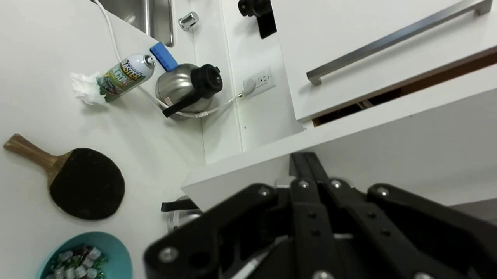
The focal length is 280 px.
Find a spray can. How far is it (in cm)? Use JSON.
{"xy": [126, 75], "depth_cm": 67.4}
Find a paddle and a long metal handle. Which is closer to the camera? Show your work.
Paddle: pixel (87, 183), depth ≈ 64.2 cm
Long metal handle: pixel (388, 40), depth ≈ 40.7 cm
Comparison: 40.7 < 64.2
Answer: long metal handle
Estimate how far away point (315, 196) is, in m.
0.117
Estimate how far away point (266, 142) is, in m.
0.889
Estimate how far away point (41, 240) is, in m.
0.541
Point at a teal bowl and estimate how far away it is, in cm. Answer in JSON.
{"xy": [122, 253], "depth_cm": 62.9}
